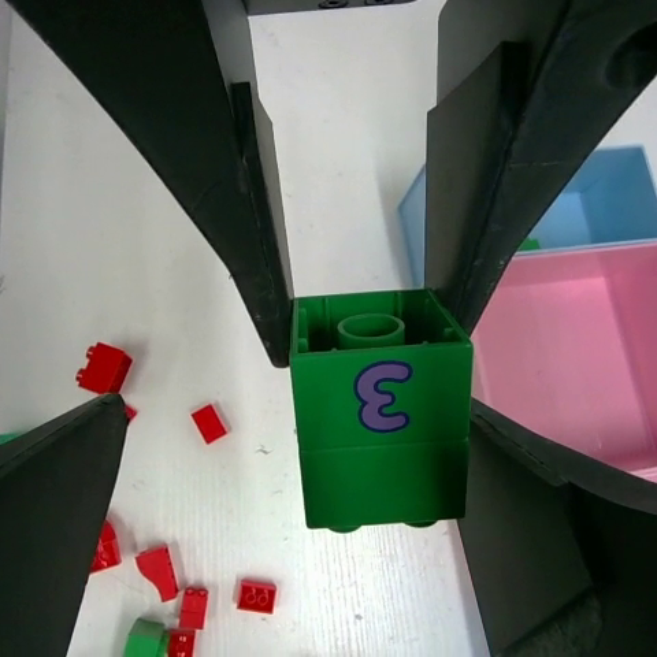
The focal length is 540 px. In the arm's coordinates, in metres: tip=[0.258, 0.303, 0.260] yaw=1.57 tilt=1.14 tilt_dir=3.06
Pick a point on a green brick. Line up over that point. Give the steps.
Green brick: at (385, 459)
Spot straight below the gripper: (279, 402)
Offset right in the image ≈ 0.015 m
Offset up in the image ≈ -0.017 m
Image right, in the arm's axes = (cos(yaw), sin(yaw)) = (cos(1.57), sin(1.57)) = (0.001, 1.000)
Image up, in the arm's axes = (-sin(yaw), cos(yaw)) = (-1.000, 0.001)
Move = offset right * image right + offset up * image up = 0.015 * (0.001, 1.000) + (-0.017) * (-1.000, 0.001) = (0.017, 0.015) m
Goal = tip + move = (0.258, 0.303) + (0.017, 0.015) = (0.275, 0.318) m
Distance to move = sqrt(0.017^2 + 0.015^2) = 0.023 m
Lined up before moving (within 0.02 m)? 0.023 >= 0.02, so no
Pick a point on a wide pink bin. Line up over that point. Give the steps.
Wide pink bin: at (591, 355)
Spot straight below the gripper: (279, 402)
Offset right in the image ≈ 0.273 m
Offset up in the image ≈ 0.067 m
Image right, in the arm's axes = (cos(yaw), sin(yaw)) = (cos(1.57), sin(1.57)) = (0.001, 1.000)
Image up, in the arm's axes = (-sin(yaw), cos(yaw)) = (-1.000, 0.001)
Move = offset right * image right + offset up * image up = 0.273 * (0.001, 1.000) + 0.067 * (-1.000, 0.001) = (-0.067, 0.273) m
Goal = tip + move = (0.258, 0.303) + (-0.067, 0.273) = (0.191, 0.576) m
Distance to move = sqrt((-0.067)^2 + 0.273^2) = 0.281 m
Lined up before moving (within 0.02 m)? 0.281 >= 0.02, so no
